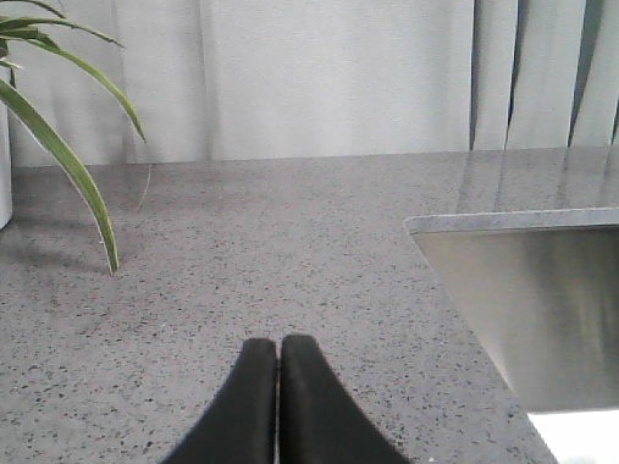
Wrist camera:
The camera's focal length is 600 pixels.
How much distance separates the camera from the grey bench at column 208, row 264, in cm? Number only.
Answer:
41.9
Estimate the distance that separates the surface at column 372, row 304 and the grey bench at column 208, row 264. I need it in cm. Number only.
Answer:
12.2
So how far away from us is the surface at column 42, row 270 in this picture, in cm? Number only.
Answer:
41.0
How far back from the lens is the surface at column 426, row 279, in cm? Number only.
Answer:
40.2
